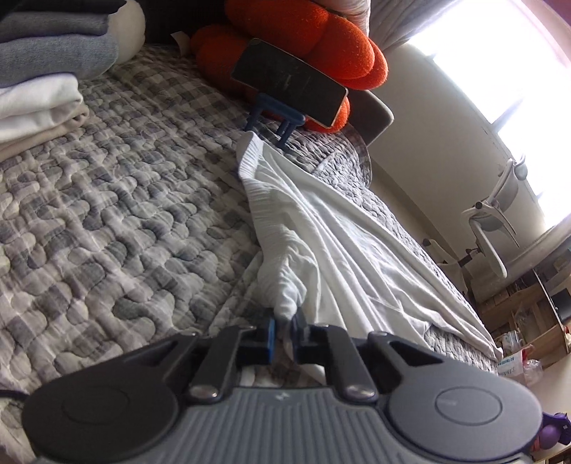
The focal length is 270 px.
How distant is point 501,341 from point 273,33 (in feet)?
7.676

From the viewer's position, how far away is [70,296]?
115 mm

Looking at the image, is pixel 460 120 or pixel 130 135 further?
pixel 460 120

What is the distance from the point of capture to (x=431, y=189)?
76.42 inches

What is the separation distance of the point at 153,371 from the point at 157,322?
0.082 metres

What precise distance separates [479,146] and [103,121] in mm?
2359

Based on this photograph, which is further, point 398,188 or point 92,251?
point 398,188

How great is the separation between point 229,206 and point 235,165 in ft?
0.220

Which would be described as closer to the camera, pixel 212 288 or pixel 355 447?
pixel 355 447

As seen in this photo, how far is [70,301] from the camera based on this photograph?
0.113 meters

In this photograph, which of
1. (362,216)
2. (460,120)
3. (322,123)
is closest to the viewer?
(362,216)

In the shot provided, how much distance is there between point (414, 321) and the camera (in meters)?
0.256

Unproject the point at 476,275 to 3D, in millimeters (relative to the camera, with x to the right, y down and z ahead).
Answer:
(1855, 227, 2035)

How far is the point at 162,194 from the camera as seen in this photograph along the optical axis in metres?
0.199

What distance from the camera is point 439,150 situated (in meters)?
1.757

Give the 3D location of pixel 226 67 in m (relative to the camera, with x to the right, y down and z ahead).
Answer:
(-0.087, -0.290, 0.343)

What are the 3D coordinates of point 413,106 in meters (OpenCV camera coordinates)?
(1.027, -1.126, 1.669)

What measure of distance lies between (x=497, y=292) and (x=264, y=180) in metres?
2.550

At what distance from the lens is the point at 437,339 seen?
29.5cm

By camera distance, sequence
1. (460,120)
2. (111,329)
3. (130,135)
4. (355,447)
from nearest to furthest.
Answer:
(355,447) < (111,329) < (130,135) < (460,120)

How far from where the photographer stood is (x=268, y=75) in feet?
0.992

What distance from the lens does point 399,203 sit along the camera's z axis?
2038 mm

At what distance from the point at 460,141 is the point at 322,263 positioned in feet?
7.179
